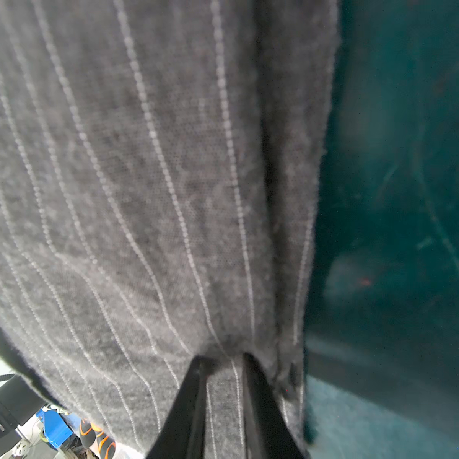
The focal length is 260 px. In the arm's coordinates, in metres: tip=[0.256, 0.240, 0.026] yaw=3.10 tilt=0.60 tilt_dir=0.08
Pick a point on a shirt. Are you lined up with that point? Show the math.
Shirt: at (102, 179)
Going straight down, the gripper lands at: (212, 369)
Offset right in the picture ≈ -0.020 m
Offset up in the picture ≈ 0.069 m
Picture right, in the arm's axes = (cos(yaw), sin(yaw)) = (cos(3.10), sin(3.10)) = (-0.999, 0.042)
Picture up, in the arm's axes = (-sin(yaw), cos(yaw)) = (-0.042, -0.999)
Move = offset right · picture right + offset up · picture up = -0.020 · (-0.999, 0.042) + 0.069 · (-0.042, -0.999) = (0.017, -0.070) m
Goal = tip + move = (0.256, 0.240) + (0.017, -0.070) = (0.273, 0.170) m
Distance to move = √(0.017² + (-0.070)²) = 0.072 m
Lined up (within 0.02 m)? 0.072 ≥ 0.02, so no
